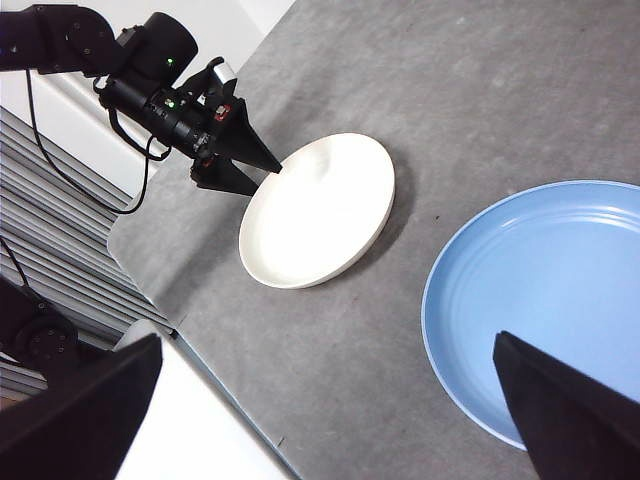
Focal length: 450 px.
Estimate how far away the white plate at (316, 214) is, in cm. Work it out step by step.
True size ~ 19.5 cm
Edges: (253, 277), (383, 147)
Size in pixels = sqrt((383 - 253)**2 + (277 - 147)**2) = 184 px
Depth = focal length * true size / size in pixels = 450 * 19.5 / 184 = 47.7 cm
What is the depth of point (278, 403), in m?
0.413
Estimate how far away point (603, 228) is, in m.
0.329
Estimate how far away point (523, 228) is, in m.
0.359
